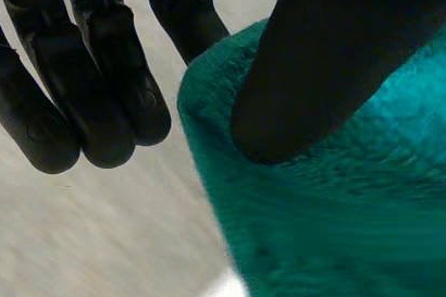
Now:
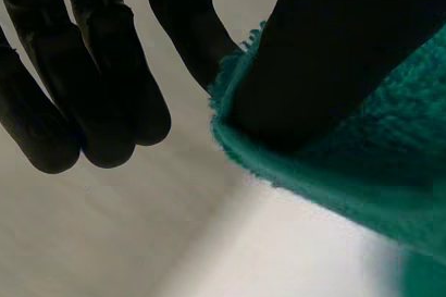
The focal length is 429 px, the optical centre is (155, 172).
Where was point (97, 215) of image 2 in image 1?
[91, 230]
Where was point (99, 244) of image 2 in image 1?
[89, 259]
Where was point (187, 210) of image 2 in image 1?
[183, 237]
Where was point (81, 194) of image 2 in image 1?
[78, 206]
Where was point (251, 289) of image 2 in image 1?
out of view
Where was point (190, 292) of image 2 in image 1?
out of view
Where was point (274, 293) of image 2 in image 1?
out of view
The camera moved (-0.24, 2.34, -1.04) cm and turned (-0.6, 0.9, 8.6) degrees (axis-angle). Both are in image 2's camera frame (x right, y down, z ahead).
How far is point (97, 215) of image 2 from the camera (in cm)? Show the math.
Match in image 1: (91, 230)
Lens distortion: small
With the camera's turn undone = (91, 230) rotated by (0.6, -0.9, -8.6) degrees = (93, 235)
Parallax in y = 235 − 215 = 20 px
Pixels from centre = 235 − 172 = 63 px
Depth = (focal length × move down − pixels from centre × move ahead) ÷ parallax = (429 × 2.34 − 63 × (-1.04)) ÷ 20 = (1003.86 − (-65.52)) ÷ 20 = 1069.38 ÷ 20 = 53.5 cm
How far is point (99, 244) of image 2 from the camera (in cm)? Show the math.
Match in image 1: (89, 259)
Lens distortion: small
With the camera's turn undone = (89, 259) rotated by (0.6, -0.9, -8.6) degrees = (96, 264)
Parallax in y = 264 − 244 = 20 px
Pixels from centre = 264 − 172 = 92 px
Depth = (focal length × move down − pixels from centre × move ahead) ÷ parallax = (429 × 2.34 − 92 × (-1.04)) ÷ 20 = (1003.86 − (-95.68)) ÷ 20 = 1099.54 ÷ 20 = 55.0 cm
